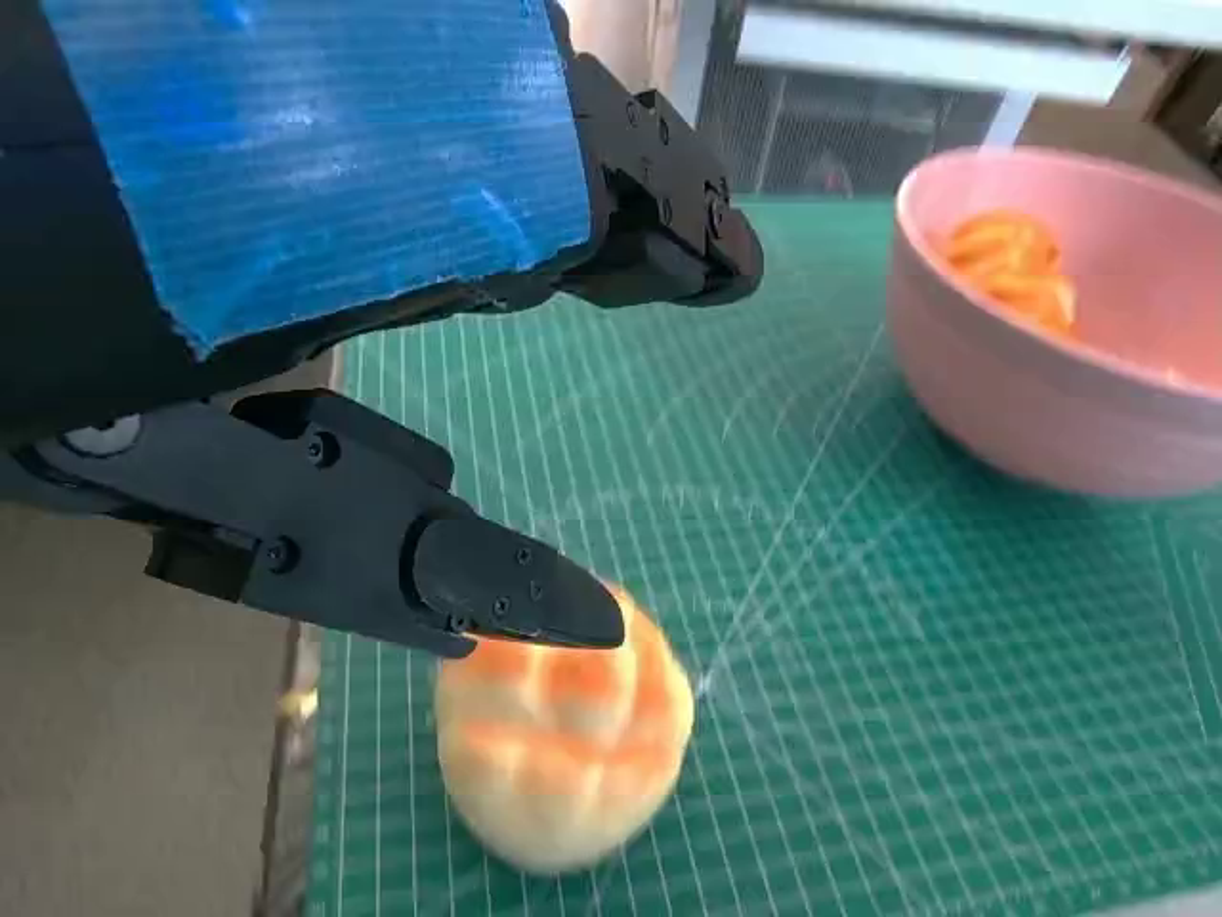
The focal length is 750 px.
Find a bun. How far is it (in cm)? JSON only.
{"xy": [564, 755], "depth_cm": 18.5}
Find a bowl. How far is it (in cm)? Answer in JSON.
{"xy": [1070, 392], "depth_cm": 24.4}
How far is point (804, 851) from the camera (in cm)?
21.8
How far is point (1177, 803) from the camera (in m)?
0.241
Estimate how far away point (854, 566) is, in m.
0.295
